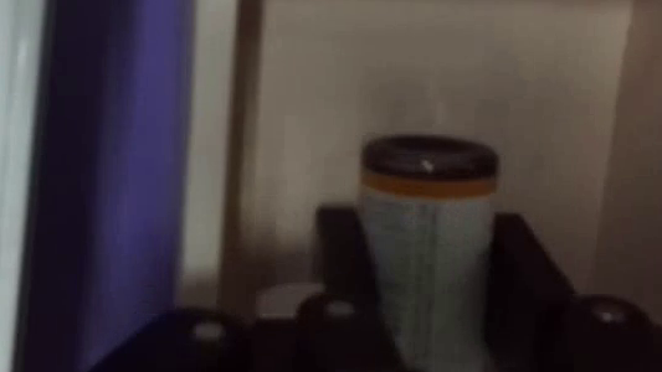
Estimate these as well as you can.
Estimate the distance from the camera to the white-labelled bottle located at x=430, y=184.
approx. 6.0 inches
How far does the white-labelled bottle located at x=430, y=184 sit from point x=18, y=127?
approx. 2.7 inches
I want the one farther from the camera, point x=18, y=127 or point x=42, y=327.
point x=42, y=327
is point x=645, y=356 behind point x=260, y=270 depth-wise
no
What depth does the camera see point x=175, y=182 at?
approx. 6.5 inches
